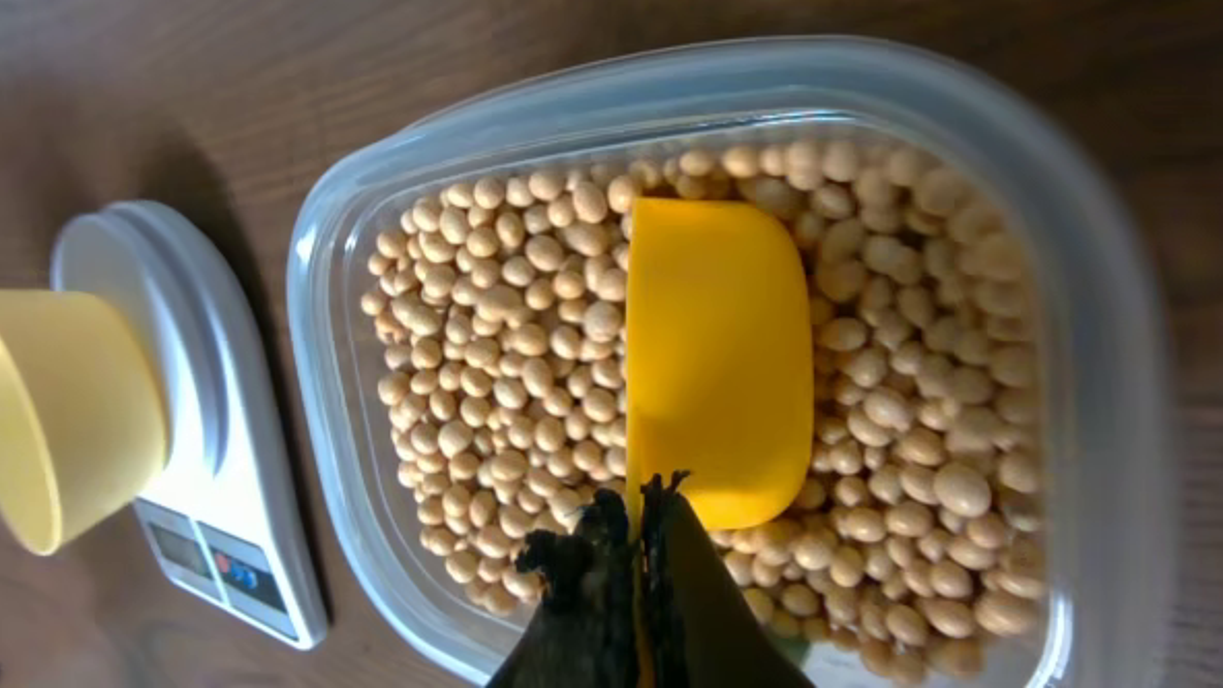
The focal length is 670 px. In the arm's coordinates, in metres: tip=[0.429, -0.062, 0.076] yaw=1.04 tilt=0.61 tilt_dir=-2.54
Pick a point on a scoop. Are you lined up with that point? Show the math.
Scoop: at (717, 327)
Where the gripper would land if it went straight down: (687, 499)
Error right in the picture: about 0.002 m
Error up in the picture: about 0.028 m
Picture right, in the arm's axes = (cos(yaw), sin(yaw)) = (cos(1.04), sin(1.04)) = (0.506, 0.862)
Picture up, in the arm's axes = (-sin(yaw), cos(yaw)) = (-0.862, 0.506)
Move = error right * picture right + error up * picture up = 0.002 * (0.506, 0.862) + 0.028 * (-0.862, 0.506) = (-0.023, 0.016) m
Target = tip + move = (0.429, -0.062) + (-0.023, 0.016) = (0.406, -0.046) m
Length of the move = sqrt((-0.023)^2 + 0.016^2) = 0.028 m
Lined up (within 0.02 m)? 0.028 >= 0.02, so no
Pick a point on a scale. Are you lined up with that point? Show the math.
Scale: at (217, 505)
Where the gripper would land if it went straight down: (687, 499)
Error right in the picture: about -0.277 m
Error up in the picture: about -0.100 m
Picture right, in the arm's axes = (cos(yaw), sin(yaw)) = (cos(1.04), sin(1.04)) = (0.506, 0.862)
Picture up, in the arm's axes = (-sin(yaw), cos(yaw)) = (-0.862, 0.506)
Move = error right * picture right + error up * picture up = -0.277 * (0.506, 0.862) + (-0.100) * (-0.862, 0.506) = (-0.054, -0.289) m
Target = tip + move = (0.429, -0.062) + (-0.054, -0.289) = (0.375, -0.351) m
Length of the move = sqrt((-0.054)^2 + (-0.289)^2) = 0.294 m
Lined up (within 0.02 m)? 0.294 >= 0.02, so no
